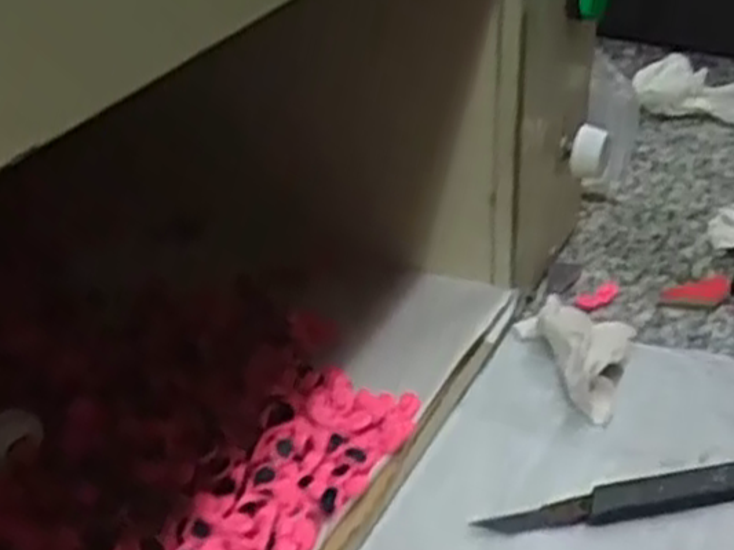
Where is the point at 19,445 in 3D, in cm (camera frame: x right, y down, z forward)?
(-13.0, 6.4, 39.2)

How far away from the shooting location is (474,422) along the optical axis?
45.5cm

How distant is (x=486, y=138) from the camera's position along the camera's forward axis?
1.704ft

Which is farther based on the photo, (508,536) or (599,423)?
(599,423)

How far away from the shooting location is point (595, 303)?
527 mm

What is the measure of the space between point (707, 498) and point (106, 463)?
231mm

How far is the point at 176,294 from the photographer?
0.500 meters

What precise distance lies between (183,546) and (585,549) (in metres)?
0.146

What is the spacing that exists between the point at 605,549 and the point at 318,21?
305 mm

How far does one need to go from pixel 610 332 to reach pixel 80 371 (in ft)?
0.768

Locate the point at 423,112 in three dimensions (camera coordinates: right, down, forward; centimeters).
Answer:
(3.0, -8.8, 55.7)

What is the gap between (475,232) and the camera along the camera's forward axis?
0.568 metres

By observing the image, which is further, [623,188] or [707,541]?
[623,188]

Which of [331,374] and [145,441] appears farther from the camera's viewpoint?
[331,374]

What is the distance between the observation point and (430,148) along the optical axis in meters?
0.583

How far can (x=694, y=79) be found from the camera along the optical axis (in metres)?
0.812

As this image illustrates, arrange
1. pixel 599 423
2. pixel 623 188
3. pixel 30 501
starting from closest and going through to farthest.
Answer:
pixel 30 501
pixel 599 423
pixel 623 188

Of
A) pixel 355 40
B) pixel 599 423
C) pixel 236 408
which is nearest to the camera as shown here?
pixel 236 408

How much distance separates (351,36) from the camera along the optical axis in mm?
536

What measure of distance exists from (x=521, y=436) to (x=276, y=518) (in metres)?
0.128

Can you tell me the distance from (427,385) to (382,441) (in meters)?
0.043

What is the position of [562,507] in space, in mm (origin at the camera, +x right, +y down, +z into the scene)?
(75, 89, 396)

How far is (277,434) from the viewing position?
15.77 inches
